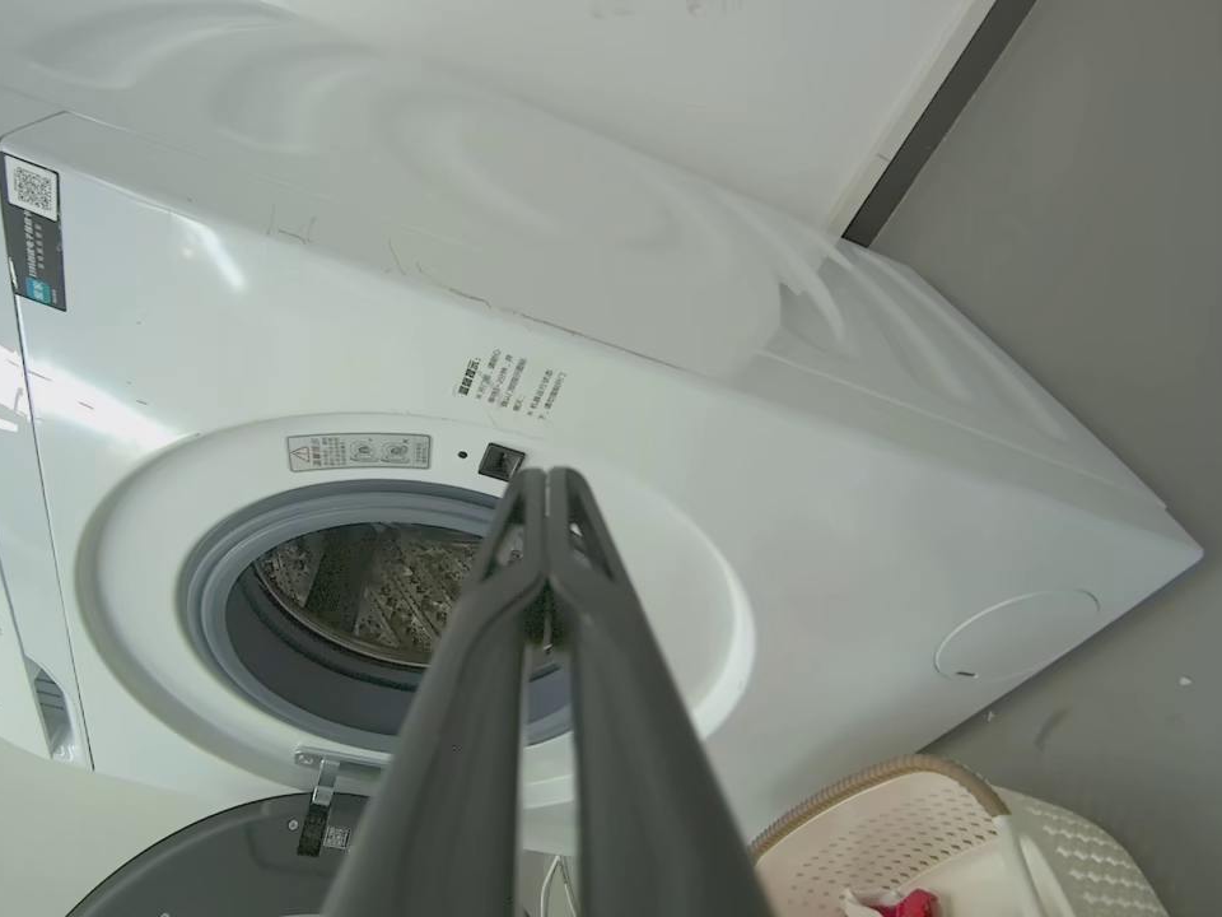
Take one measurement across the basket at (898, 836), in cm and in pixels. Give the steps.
Actual span ≈ 24.0 cm
Edge pixels: (760, 836), (1109, 836)
Span in pixels = 1109 − 760 = 349 px
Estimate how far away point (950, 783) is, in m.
0.413
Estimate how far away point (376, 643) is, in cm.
65.4
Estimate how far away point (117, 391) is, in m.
0.311
